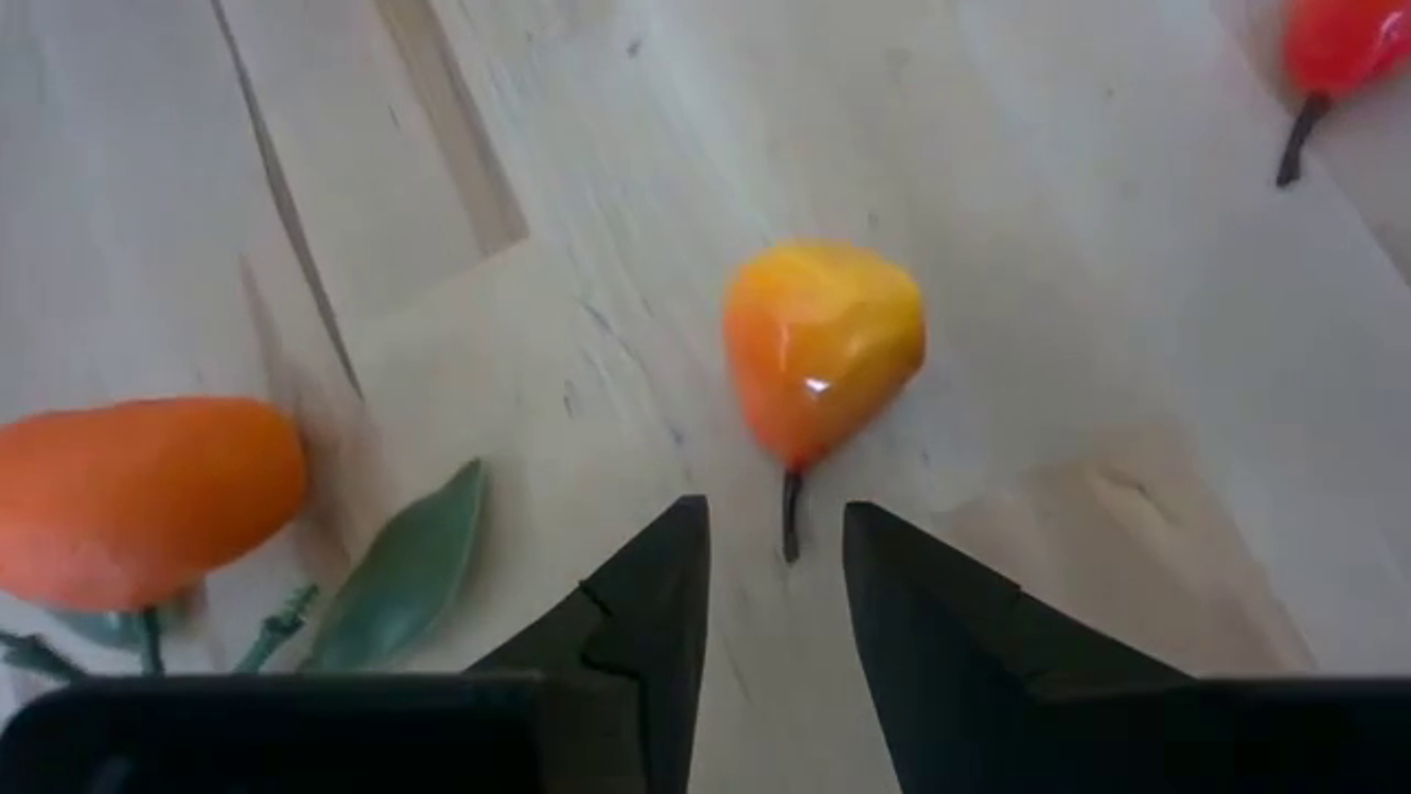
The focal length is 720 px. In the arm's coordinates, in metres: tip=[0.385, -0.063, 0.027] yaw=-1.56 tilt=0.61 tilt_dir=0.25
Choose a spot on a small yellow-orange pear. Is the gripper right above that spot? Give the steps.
Small yellow-orange pear: pixel (821, 349)
Where the gripper would land: (784, 533)
Error right in the image: about 0.007 m
Error up in the image: about 0.024 m
Image right, in the arm's axes = (cos(yaw), sin(yaw)) = (cos(-1.56), sin(-1.56)) = (0.011, -1.000)
Image up, in the arm's axes = (-sin(yaw), cos(yaw)) = (1.000, 0.011)
Move = error right * image right + error up * image up = 0.007 * (0.011, -1.000) + 0.024 * (1.000, 0.011) = (0.024, -0.007) m
Target = tip + move = (0.385, -0.063) + (0.024, -0.007) = (0.409, -0.070) m
Distance to move = sqrt(0.024^2 + (-0.007)^2) = 0.025 m
Lined up (within 0.02 m)? 0.025 >= 0.02, so no
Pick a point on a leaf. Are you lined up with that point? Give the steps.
Leaf: pixel (415, 574)
Where the gripper would land: (784, 533)
Error right in the image: about -0.066 m
Error up in the image: about -0.006 m
Image right, in the arm's axes = (cos(yaw), sin(yaw)) = (cos(-1.56), sin(-1.56)) = (0.011, -1.000)
Image up, in the arm's axes = (-sin(yaw), cos(yaw)) = (1.000, 0.011)
Move = error right * image right + error up * image up = -0.066 * (0.011, -1.000) + (-0.006) * (1.000, 0.011) = (-0.007, 0.066) m
Target = tip + move = (0.385, -0.063) + (-0.007, 0.066) = (0.378, 0.003) m
Distance to move = sqrt((-0.007)^2 + 0.066^2) = 0.066 m
Lined up (within 0.02 m)? 0.066 >= 0.02, so no
